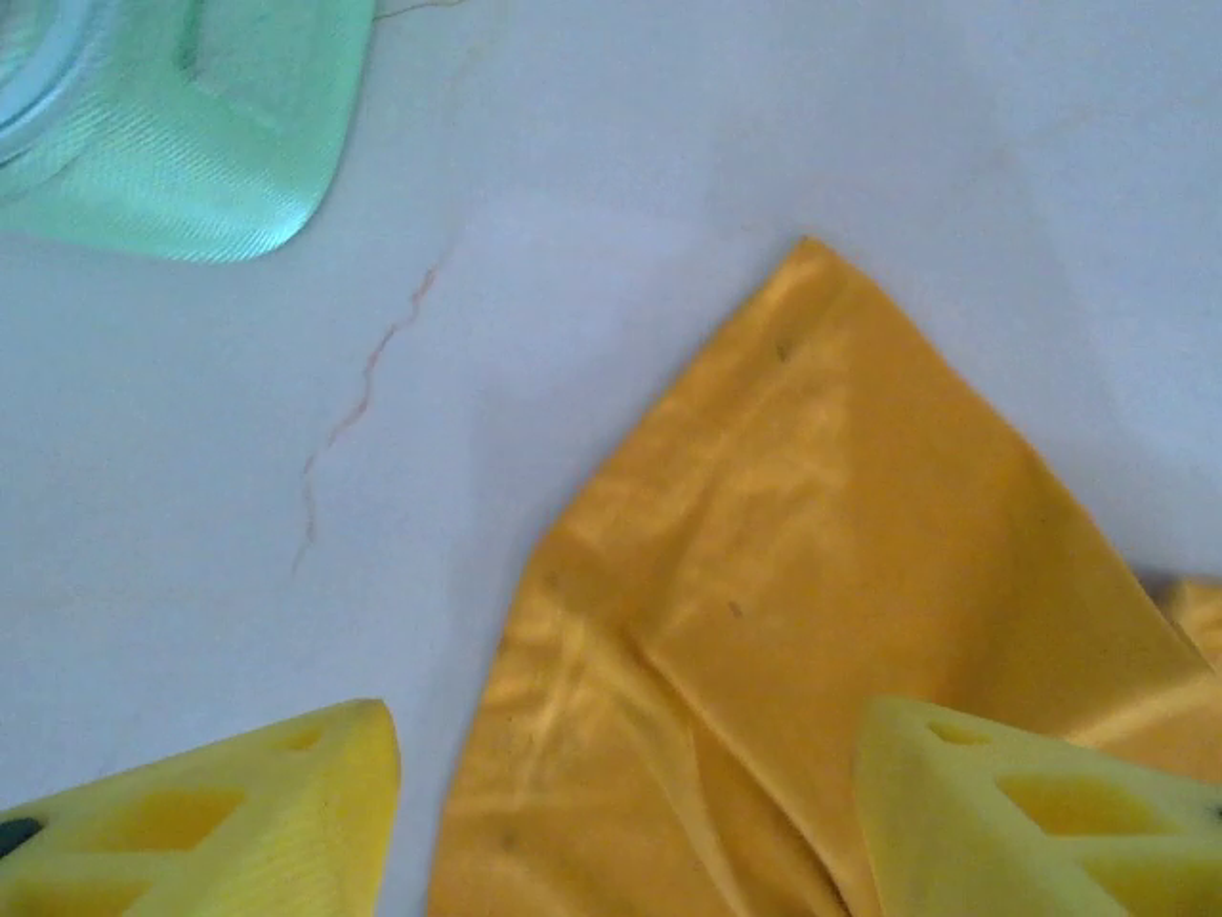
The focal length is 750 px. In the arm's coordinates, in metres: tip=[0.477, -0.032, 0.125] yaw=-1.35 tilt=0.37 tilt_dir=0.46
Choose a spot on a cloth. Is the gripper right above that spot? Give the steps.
Cloth: pixel (821, 533)
Spot straight below the gripper: (659, 558)
Offset right in the picture ≈ 0.040 m
Offset up in the picture ≈ 0.006 m
Picture right, in the arm's axes = (cos(yaw), sin(yaw)) = (cos(-1.35), sin(-1.35)) = (0.219, -0.976)
Picture up, in the arm's axes = (-sin(yaw), cos(yaw)) = (0.976, 0.219)
Move = offset right · picture right + offset up · picture up = 0.040 · (0.219, -0.976) + 0.006 · (0.976, 0.219) = (0.015, -0.038) m
Goal = tip + move = (0.477, -0.032) + (0.015, -0.038) = (0.492, -0.070) m
Distance to move = √(0.015² + (-0.038)²) = 0.041 m
Lined up (within 0.02 m)? 0.041 ≥ 0.02, so no
